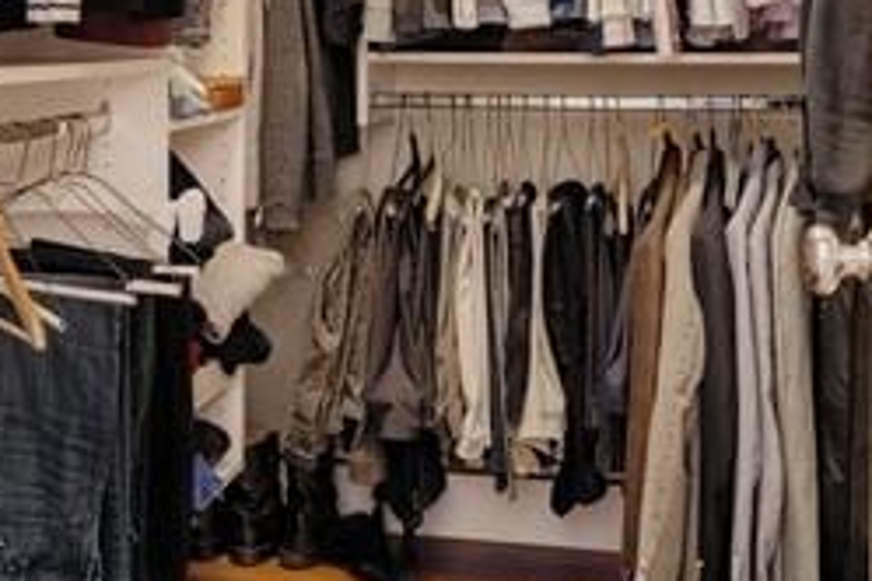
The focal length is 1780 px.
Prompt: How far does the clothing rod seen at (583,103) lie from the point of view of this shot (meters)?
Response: Estimated at 3.44 metres.

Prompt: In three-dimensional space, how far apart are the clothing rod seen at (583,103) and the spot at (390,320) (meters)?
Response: 0.58 metres or so.

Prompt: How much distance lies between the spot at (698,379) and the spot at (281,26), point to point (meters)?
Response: The distance is about 0.97 metres.

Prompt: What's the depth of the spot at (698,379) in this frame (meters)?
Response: Its depth is about 2.96 metres.

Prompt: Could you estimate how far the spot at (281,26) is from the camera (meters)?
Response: The spot at (281,26) sits about 3.30 metres away.

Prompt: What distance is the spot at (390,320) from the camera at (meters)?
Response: 3.22 metres or so.

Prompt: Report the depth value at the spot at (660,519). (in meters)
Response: Close to 2.95 metres.

